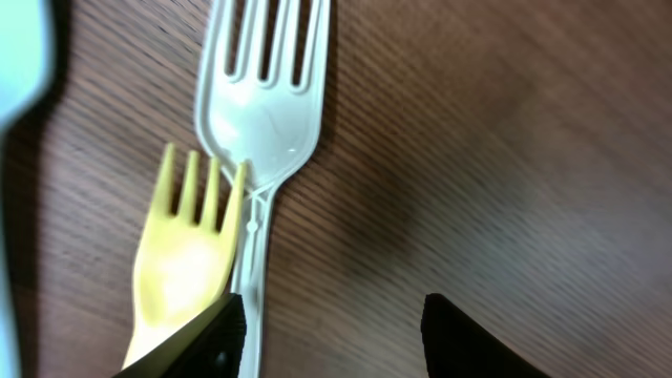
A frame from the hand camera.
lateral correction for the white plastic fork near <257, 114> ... left
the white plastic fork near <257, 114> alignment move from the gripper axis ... left by 0.019 m, up by 0.051 m
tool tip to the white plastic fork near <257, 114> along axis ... 0.015 m
